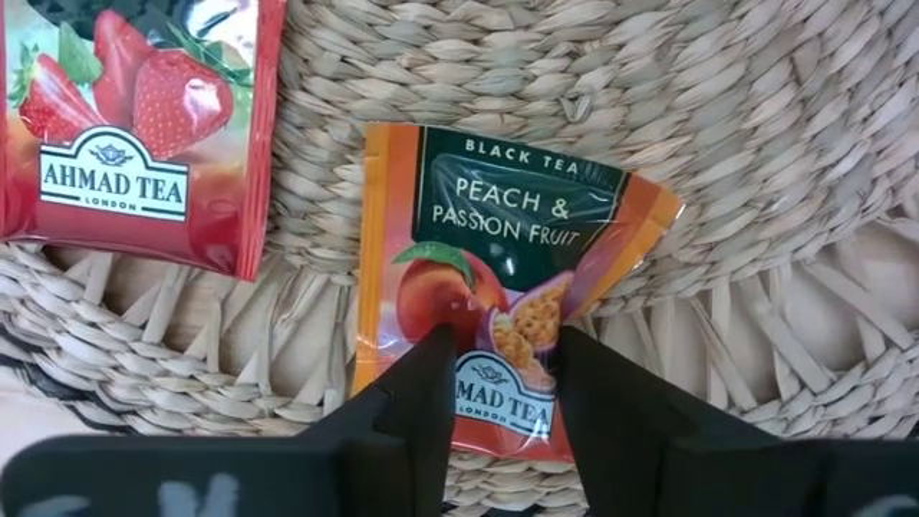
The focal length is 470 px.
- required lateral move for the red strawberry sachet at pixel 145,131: left
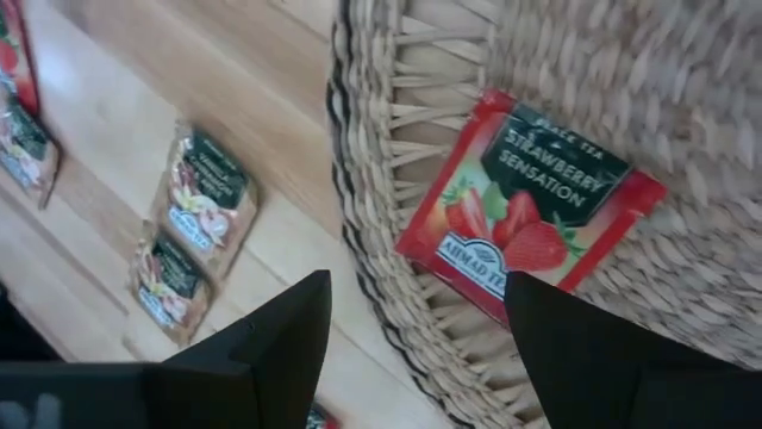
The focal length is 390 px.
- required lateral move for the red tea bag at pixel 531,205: right
